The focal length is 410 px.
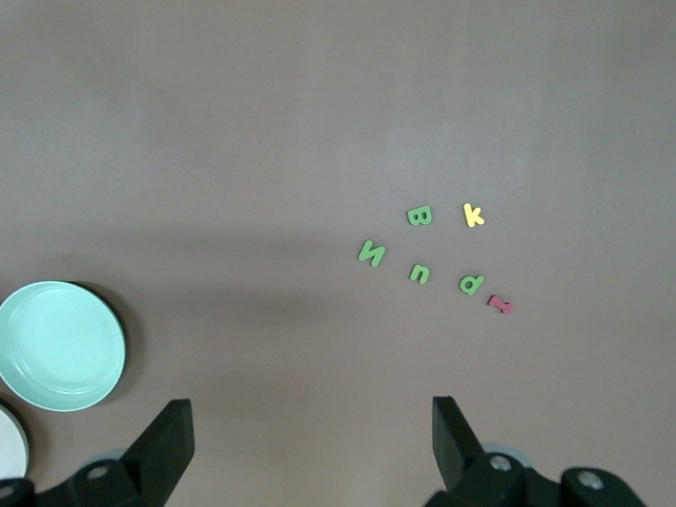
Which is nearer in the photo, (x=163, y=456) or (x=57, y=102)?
(x=163, y=456)

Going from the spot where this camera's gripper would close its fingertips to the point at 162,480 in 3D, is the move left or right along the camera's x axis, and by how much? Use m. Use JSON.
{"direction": "left", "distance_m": 0.043}

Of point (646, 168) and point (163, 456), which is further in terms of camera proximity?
point (646, 168)

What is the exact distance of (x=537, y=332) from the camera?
0.59 m

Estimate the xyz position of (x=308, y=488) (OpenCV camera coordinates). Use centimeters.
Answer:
(-4.9, 36.7, 63.9)

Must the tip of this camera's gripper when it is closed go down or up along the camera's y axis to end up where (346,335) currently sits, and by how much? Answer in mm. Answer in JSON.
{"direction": "down", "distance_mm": 59}

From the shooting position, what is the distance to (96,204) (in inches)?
23.33

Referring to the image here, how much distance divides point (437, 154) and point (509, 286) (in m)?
0.22

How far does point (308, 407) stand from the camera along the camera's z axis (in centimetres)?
62.1

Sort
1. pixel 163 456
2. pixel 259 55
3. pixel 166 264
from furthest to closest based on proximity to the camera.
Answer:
1. pixel 166 264
2. pixel 259 55
3. pixel 163 456

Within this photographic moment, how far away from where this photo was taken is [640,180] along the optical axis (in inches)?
22.12

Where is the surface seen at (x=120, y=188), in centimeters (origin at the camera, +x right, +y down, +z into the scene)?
(-31.8, -9.7, 58.8)

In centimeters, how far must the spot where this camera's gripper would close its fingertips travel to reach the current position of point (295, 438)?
52.0

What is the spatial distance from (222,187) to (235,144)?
0.209 ft

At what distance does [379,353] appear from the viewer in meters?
0.61

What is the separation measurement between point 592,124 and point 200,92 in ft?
1.78

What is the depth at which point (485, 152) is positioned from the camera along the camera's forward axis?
22.23 inches

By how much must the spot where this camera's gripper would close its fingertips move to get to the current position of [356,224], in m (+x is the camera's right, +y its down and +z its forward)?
(0.034, -0.103, 0.420)

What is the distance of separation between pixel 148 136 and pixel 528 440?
2.361 ft

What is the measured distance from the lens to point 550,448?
24.29 inches

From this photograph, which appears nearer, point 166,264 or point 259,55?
point 259,55

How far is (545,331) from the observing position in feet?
1.95

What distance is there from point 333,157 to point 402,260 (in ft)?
0.58

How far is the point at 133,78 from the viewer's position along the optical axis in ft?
1.86

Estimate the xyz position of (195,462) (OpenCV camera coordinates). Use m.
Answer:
(-0.228, 0.327, 0.640)

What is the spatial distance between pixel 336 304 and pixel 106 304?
0.34 m

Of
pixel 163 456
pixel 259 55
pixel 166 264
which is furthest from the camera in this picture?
pixel 166 264
